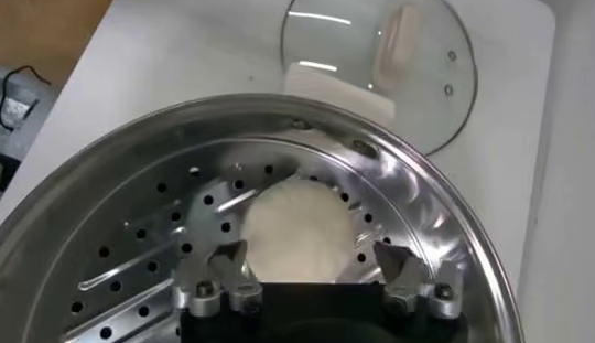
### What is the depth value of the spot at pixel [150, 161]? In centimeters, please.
24.2

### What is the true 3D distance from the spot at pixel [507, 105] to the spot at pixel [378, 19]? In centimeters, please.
22.7

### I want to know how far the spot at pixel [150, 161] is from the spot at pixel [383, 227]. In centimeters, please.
17.6

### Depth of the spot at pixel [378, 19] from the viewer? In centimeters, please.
50.6

